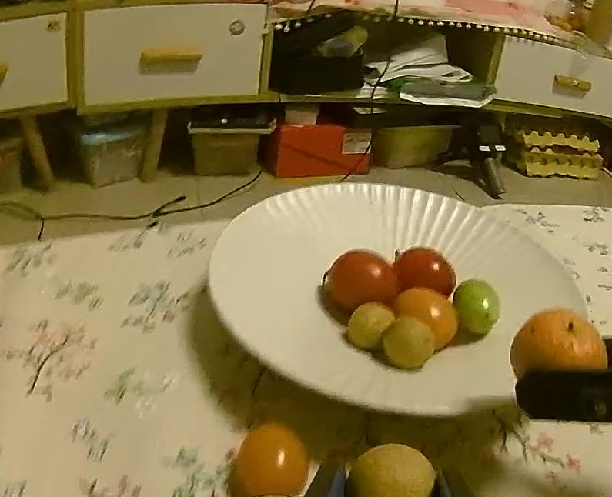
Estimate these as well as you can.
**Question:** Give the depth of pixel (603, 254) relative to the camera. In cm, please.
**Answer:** approximately 42.7 cm

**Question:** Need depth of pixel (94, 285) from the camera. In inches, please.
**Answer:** approximately 13.3 in

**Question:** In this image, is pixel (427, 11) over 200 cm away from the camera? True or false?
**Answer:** false

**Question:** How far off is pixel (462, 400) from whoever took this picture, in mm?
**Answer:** approximately 234 mm

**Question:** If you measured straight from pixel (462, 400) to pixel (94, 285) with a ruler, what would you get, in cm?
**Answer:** approximately 22.7 cm

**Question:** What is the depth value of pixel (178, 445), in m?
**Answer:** approximately 0.242 m

